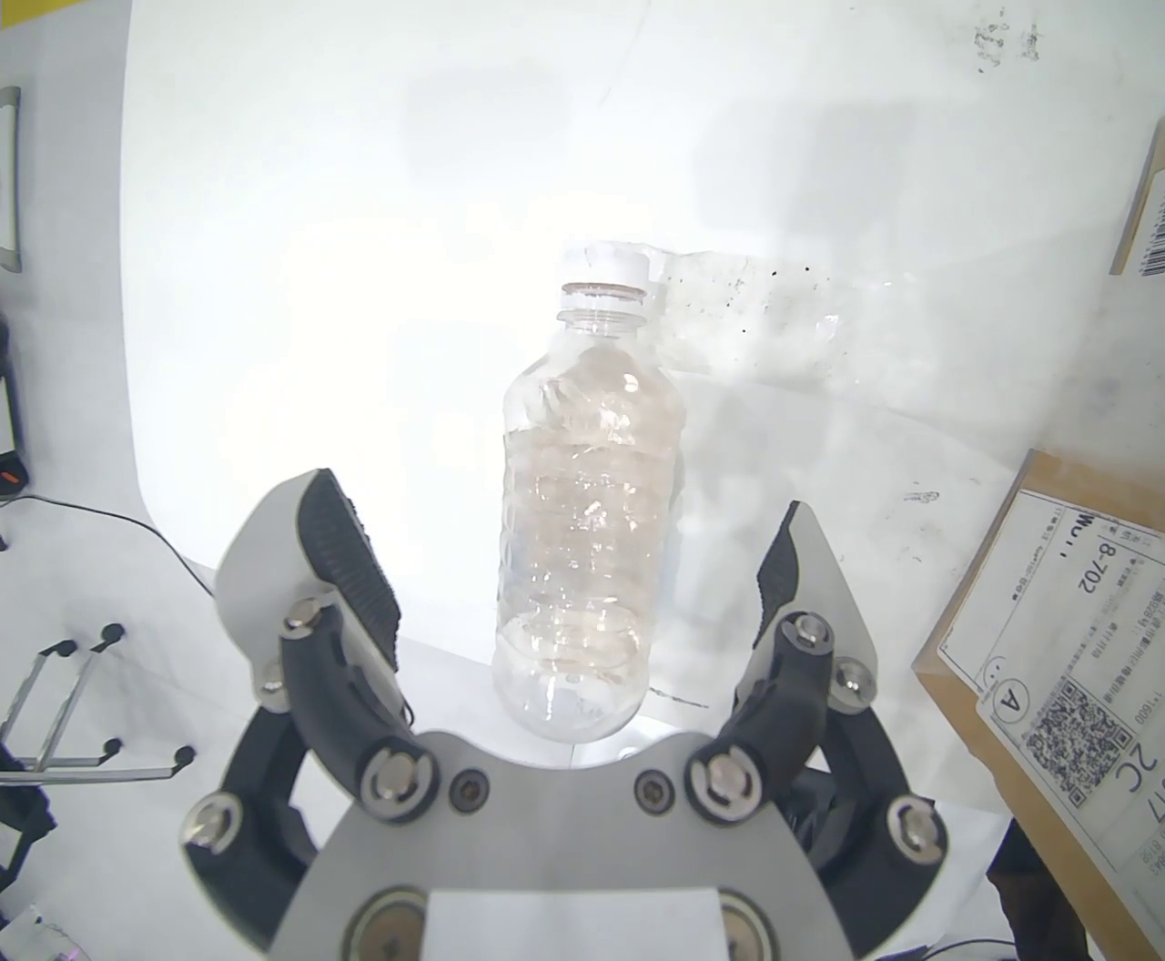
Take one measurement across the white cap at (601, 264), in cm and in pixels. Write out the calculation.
Actual size: about 2.8 cm
Edges: (564, 261), (648, 269)
Apparent size = sqrt((648 - 564)^2 + (269 - 261)^2) = 84 px
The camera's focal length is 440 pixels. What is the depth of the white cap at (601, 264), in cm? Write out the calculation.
Distance = focal length * actual size / apparent size = 440 * 2.8 / 84 = 14.7 cm
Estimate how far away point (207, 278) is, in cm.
22.1
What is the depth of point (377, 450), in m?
0.22
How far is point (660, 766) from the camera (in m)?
0.06
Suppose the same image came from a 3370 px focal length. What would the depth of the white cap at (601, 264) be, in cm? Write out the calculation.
Distance = focal length * actual size / apparent size = 3370 * 2.8 / 84 = 112.3 cm
